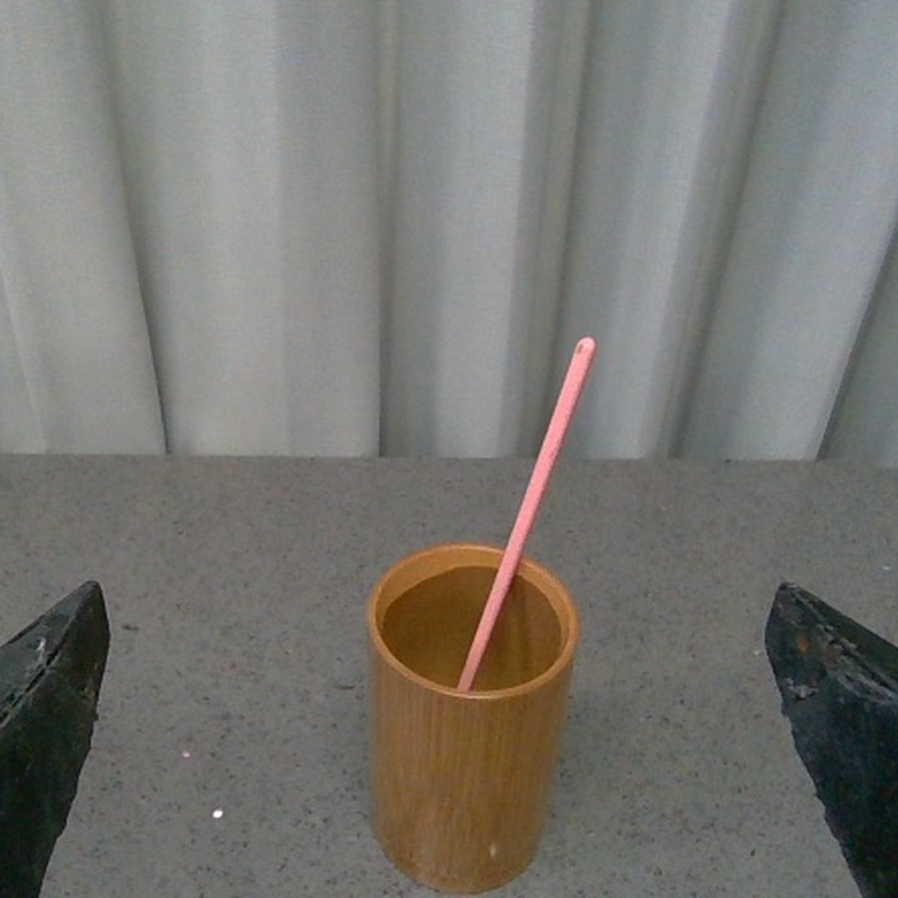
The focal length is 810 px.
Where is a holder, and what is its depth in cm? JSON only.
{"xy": [473, 757], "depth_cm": 29.3}
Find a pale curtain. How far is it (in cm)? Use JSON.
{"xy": [216, 190], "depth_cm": 53.7}
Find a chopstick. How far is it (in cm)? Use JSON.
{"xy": [527, 513], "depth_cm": 31.4}
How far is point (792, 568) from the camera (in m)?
0.526
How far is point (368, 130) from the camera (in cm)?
52.2
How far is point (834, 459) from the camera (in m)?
0.669
